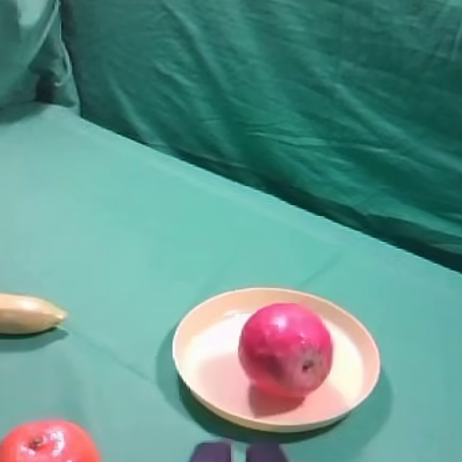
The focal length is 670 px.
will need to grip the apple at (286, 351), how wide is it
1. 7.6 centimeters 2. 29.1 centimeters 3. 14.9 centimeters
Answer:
1.
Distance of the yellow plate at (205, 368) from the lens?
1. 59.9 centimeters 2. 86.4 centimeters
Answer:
1.
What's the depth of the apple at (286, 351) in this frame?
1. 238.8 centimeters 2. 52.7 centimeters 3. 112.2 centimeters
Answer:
2.
